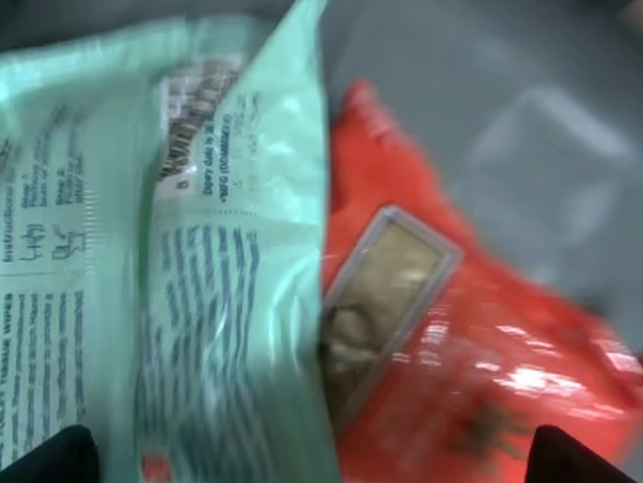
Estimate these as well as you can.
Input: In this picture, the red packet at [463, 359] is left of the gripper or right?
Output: Right!
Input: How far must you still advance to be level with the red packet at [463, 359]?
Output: About 1.6 cm along the axis.
